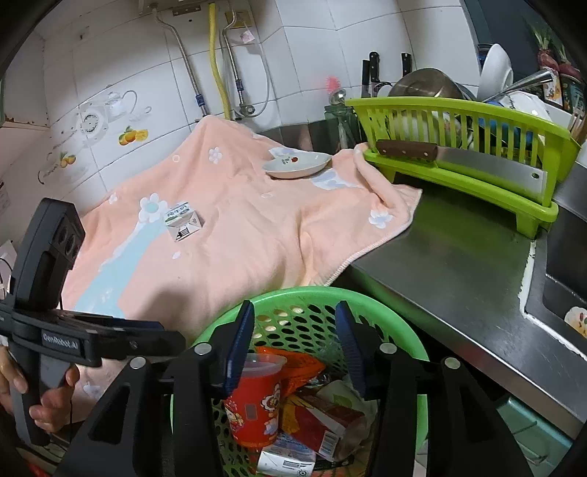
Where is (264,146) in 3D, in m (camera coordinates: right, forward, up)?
(-0.082, 0.621, 0.309)

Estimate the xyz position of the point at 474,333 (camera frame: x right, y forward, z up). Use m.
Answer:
(0.165, 0.145, -0.075)

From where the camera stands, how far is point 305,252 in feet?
0.984

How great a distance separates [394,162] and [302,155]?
34.6 cm

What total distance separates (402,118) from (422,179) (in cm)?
14.6

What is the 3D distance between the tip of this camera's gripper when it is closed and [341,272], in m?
0.150

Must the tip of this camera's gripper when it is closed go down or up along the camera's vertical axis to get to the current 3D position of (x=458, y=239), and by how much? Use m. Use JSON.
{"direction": "up", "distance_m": 0.051}

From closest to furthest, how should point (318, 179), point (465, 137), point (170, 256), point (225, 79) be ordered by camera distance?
point (465, 137) < point (170, 256) < point (318, 179) < point (225, 79)

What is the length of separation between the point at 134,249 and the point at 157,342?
430 millimetres

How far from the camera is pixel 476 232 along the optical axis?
24.3cm

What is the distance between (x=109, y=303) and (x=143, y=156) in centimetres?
47.5

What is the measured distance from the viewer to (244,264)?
291 mm

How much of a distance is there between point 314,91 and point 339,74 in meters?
0.139

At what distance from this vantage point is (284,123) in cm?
72.6

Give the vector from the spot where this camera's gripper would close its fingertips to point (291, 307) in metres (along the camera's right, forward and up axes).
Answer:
(-0.002, 0.168, -0.041)

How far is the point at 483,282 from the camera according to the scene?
0.181 m

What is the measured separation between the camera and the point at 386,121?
1.073ft

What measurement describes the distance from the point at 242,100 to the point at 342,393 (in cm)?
79.7

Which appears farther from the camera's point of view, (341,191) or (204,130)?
(204,130)

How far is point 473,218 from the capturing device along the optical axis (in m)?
0.268

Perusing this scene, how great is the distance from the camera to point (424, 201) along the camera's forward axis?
335mm

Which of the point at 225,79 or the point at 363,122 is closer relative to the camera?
the point at 363,122

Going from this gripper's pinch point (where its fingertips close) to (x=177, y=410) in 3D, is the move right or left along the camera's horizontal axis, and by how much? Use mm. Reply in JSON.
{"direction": "left", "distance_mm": 34}

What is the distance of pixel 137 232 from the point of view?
1.732 feet

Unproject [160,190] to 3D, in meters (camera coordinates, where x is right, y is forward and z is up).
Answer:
(-0.394, 0.578, 0.178)

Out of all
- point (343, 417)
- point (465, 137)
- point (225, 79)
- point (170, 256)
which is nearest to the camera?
point (343, 417)
